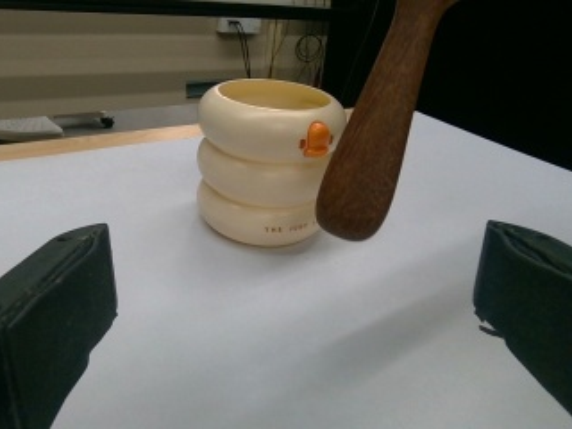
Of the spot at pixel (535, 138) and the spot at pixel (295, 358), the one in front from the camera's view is the spot at pixel (295, 358).
